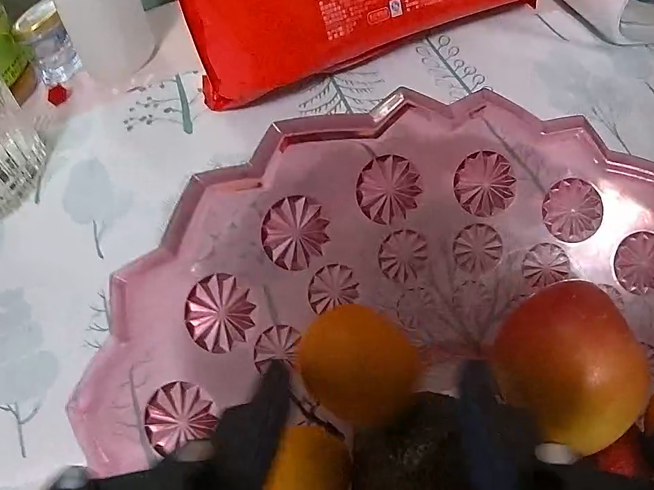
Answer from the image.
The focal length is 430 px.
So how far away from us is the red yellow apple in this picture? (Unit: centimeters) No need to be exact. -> About 13 centimetres
